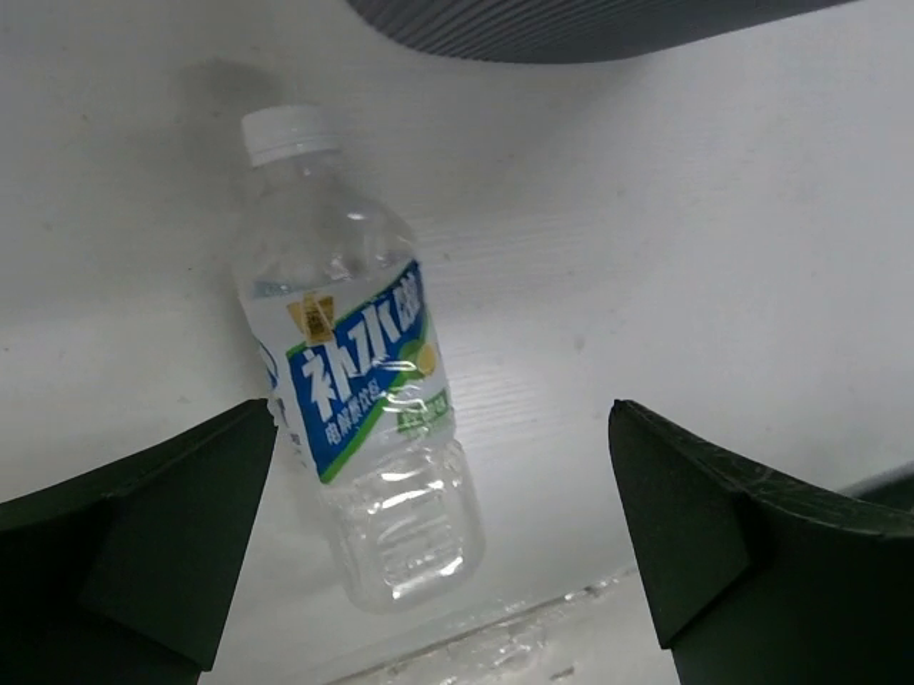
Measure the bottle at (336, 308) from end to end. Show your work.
Physical size: about 19.2 cm
Endpoints: (286, 106), (411, 605)
Size in pixels = sqrt((411 - 286)^2 + (605 - 106)^2) = 514 px
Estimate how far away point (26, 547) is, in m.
0.07
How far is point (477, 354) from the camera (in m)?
0.28
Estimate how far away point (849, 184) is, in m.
0.36
